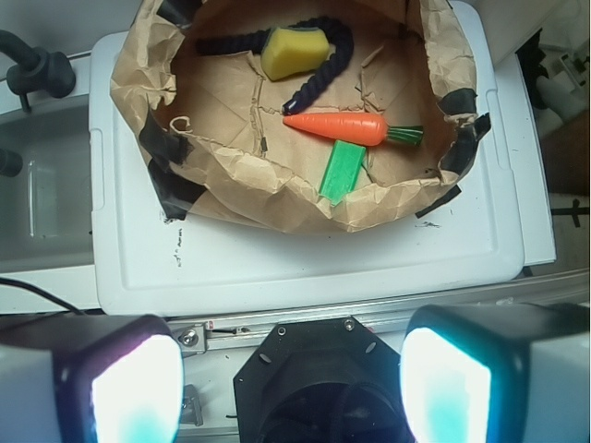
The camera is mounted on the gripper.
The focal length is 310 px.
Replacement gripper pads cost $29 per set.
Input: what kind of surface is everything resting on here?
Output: It's all on a white plastic surface beside a sink.
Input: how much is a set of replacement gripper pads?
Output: $29
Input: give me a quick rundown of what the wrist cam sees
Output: An open brown paper bag with black tape on its edges holds a carrot, a green block, a yellow sponge-like block and a dark twisted rope. It sits on a white plastic surface, with part of a sink at the left. Two gripper fingers with bright glare on them show at the bottom.
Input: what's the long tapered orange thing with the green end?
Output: a carrot
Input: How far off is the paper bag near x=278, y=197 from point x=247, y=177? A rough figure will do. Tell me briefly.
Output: Roughly 2 cm.
